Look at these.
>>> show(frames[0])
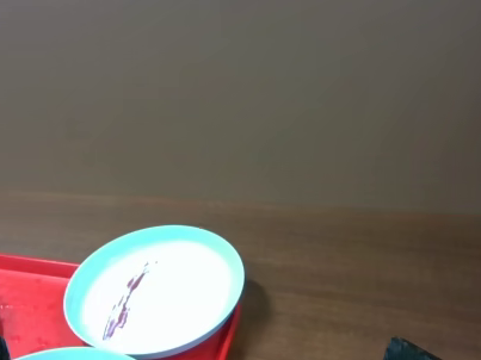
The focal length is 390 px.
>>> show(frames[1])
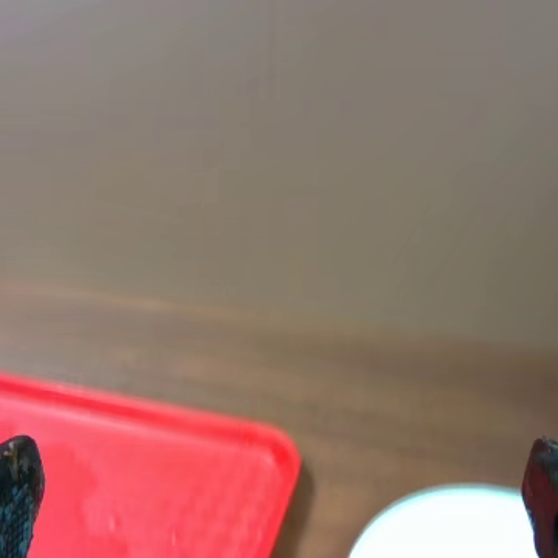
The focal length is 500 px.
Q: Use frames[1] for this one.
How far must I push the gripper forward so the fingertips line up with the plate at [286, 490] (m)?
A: 0.200 m
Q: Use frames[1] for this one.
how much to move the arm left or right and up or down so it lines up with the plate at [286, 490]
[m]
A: right 0.000 m, then down 0.226 m
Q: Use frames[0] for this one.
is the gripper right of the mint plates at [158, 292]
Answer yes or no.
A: yes
